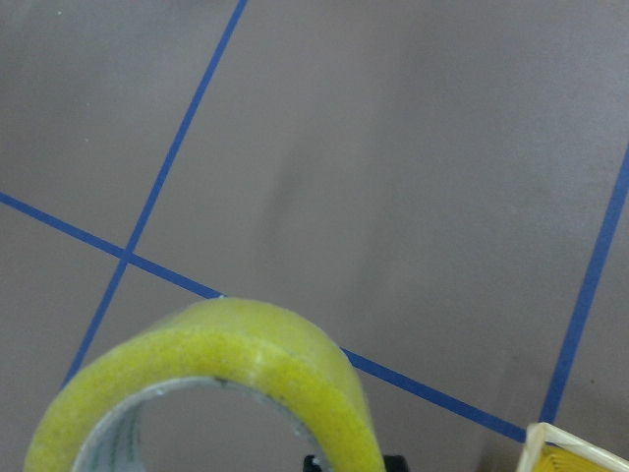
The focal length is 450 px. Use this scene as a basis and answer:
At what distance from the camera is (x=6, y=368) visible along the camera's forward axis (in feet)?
1.504

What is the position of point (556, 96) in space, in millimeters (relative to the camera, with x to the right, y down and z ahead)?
(207, -118, 388)

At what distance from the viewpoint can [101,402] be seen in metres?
0.104

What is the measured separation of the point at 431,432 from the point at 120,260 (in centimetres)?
33.0

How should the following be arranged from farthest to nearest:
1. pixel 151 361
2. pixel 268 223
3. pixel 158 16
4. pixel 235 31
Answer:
pixel 158 16 → pixel 235 31 → pixel 268 223 → pixel 151 361

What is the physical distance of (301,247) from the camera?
41.2 cm

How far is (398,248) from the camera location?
15.37 inches

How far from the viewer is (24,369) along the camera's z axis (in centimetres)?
45.3

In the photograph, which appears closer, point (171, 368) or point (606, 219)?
point (171, 368)

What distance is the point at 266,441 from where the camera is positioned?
0.380 m

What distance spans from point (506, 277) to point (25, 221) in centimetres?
49.2

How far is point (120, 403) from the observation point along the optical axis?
0.344ft

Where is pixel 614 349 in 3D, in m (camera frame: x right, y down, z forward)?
(0.222, 0.085, 0.334)

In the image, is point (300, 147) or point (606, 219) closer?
point (606, 219)

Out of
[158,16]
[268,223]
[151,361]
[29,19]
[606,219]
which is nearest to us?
[151,361]

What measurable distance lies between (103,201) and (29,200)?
0.097m

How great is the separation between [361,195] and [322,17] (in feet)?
0.647

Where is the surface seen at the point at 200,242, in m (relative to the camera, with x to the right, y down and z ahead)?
(-0.110, 0.008, 0.438)

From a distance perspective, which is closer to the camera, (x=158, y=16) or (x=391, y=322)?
(x=391, y=322)

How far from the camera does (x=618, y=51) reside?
38.4 centimetres

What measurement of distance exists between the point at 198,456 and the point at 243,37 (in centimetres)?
41.2

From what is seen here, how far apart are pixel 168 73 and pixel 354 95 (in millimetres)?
211

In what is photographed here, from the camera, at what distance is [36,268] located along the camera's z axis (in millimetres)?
477
